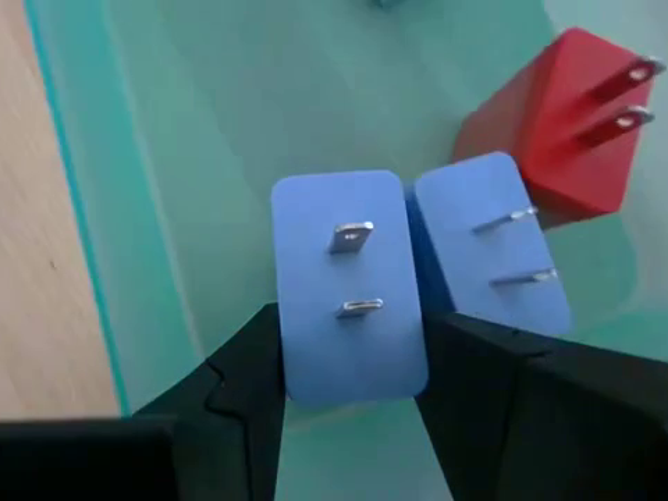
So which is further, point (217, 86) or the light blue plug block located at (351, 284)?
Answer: Point (217, 86).
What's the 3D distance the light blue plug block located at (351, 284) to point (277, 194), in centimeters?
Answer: 2.4 cm.
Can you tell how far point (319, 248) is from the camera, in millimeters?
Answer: 91 mm.
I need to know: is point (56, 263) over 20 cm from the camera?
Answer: No.
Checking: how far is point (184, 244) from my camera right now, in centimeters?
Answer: 14.9 cm.
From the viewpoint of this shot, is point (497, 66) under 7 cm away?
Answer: No.
